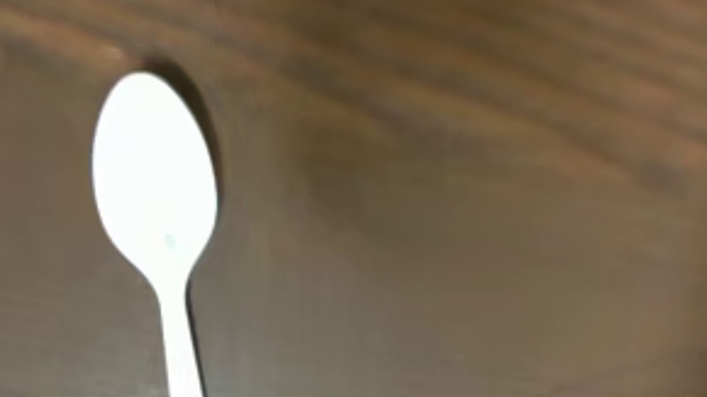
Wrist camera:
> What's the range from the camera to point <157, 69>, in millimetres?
Around 267 millimetres.
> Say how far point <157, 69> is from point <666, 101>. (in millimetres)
Just about 178 millimetres.
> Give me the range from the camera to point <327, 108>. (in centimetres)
That's 27 centimetres.
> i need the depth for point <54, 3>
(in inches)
Point <54, 3> sits about 10 inches away.
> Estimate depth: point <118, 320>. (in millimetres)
About 262 millimetres from the camera.
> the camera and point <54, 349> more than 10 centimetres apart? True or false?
true
